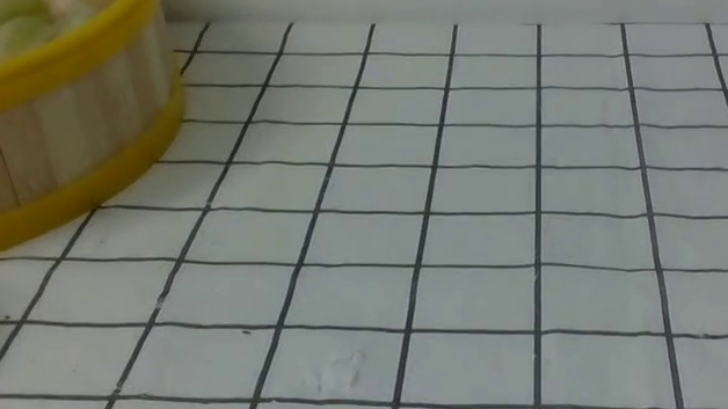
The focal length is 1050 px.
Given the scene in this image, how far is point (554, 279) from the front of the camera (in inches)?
15.81

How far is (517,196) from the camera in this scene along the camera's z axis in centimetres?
45.5

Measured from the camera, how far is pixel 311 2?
62.5cm

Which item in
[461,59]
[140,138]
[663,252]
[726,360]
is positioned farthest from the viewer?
[461,59]

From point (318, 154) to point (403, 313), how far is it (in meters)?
0.129

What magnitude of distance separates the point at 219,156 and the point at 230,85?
77 mm

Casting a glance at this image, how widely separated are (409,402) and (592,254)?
111mm

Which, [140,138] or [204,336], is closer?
[204,336]

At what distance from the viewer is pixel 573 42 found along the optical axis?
0.589 meters

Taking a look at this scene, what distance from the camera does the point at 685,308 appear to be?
0.381m

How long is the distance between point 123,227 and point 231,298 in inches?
2.91

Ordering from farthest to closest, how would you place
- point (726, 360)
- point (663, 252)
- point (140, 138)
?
1. point (140, 138)
2. point (663, 252)
3. point (726, 360)

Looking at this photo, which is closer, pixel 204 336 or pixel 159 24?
pixel 204 336

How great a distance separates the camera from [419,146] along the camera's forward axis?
498mm

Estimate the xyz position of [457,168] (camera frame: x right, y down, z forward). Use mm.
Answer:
(42, -16, 479)

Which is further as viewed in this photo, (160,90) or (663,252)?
(160,90)

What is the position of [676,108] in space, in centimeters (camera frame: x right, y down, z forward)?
(15.5, -4.8, 51.4)

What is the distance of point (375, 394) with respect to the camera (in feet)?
1.164

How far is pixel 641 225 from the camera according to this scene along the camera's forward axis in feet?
1.408

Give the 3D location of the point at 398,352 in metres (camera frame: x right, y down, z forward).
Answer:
(0.012, 0.053, 0.372)

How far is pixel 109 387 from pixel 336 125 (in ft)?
0.646

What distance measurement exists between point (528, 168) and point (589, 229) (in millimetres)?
55

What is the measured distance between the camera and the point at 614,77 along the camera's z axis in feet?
1.801
